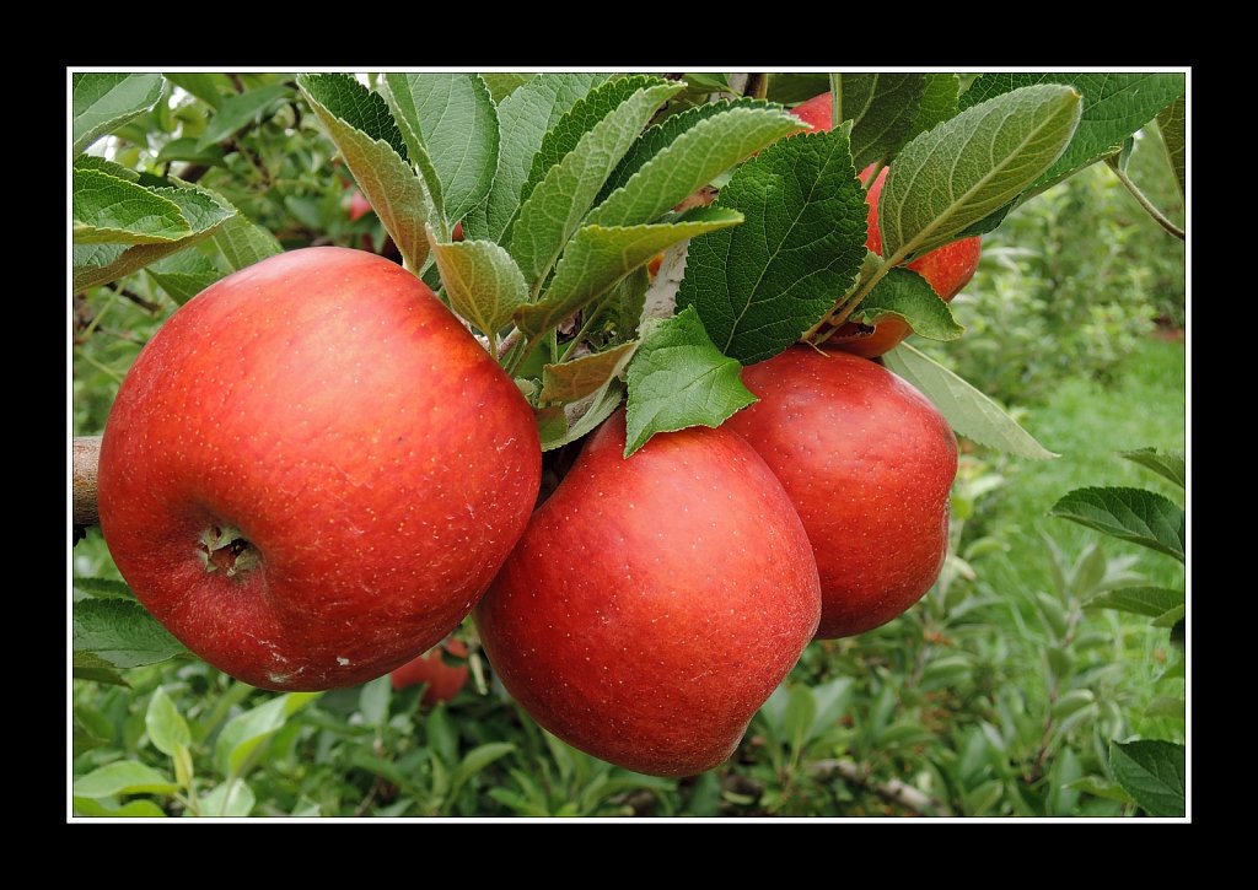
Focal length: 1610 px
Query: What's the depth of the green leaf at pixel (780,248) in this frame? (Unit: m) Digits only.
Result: 0.319
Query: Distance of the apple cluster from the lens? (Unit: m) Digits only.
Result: 0.292
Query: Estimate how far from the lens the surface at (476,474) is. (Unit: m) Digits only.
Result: 0.295
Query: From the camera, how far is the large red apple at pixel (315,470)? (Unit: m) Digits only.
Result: 0.285
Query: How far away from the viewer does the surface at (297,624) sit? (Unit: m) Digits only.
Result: 0.297
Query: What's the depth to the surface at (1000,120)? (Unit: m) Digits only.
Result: 0.302
